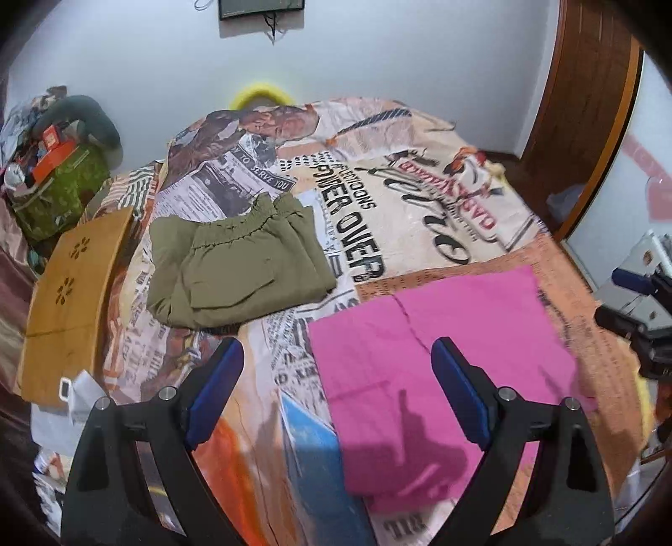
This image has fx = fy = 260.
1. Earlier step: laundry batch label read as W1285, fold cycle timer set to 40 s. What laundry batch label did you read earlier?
The laundry batch label was W1285.
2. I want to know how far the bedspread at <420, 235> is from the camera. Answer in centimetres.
33.5
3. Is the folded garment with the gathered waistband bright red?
No, the garment with the gathered waistband is olive green.
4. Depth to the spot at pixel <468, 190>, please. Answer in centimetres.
41.1
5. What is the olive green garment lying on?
It is lying on the bedspread with the newspaper-style print.
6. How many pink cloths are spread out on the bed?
One.
